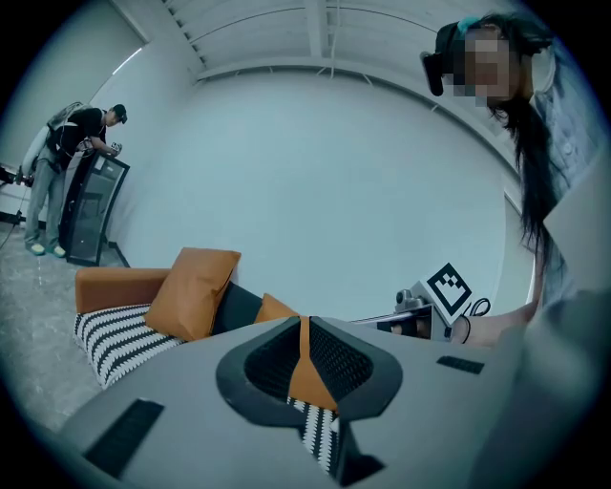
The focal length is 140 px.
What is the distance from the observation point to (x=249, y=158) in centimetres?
84.1

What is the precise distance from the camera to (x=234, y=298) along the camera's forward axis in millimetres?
682

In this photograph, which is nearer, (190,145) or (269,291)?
(269,291)

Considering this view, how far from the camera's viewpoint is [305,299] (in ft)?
2.40

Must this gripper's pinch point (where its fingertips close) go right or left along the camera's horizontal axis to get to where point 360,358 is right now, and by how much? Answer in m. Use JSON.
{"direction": "right", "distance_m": 0.019}

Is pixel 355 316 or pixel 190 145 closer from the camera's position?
pixel 355 316

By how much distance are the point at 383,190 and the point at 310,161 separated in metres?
0.47

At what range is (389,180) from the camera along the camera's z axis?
0.76 m

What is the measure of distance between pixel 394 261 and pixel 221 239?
1.02 m

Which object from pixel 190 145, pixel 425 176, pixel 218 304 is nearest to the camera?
pixel 218 304

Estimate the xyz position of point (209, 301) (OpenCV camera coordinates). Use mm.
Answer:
(-417, 243, 535)

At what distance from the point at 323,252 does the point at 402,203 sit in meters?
0.56

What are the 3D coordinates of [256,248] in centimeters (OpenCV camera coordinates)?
(-27.8, 2.0, 78.3)

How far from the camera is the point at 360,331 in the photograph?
7.9 centimetres

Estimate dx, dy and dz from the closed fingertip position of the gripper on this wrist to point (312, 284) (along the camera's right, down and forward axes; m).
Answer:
(0.027, 0.151, 0.630)

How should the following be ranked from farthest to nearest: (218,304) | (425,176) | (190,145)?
(190,145), (425,176), (218,304)

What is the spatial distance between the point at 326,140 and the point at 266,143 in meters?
0.40

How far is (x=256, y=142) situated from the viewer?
0.85 metres

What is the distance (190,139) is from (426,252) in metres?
2.02

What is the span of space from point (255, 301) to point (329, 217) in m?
0.59

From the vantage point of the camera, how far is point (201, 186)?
2.794 ft

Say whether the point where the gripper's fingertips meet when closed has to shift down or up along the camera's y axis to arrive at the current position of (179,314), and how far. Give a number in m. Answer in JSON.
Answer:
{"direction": "down", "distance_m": 0.223}

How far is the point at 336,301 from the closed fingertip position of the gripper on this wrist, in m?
0.68

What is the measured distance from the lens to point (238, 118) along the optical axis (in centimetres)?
88.6

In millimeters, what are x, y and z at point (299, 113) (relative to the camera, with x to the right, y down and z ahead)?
(-49, -974, 842)

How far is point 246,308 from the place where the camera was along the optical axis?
2.197 ft

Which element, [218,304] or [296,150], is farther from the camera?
[296,150]
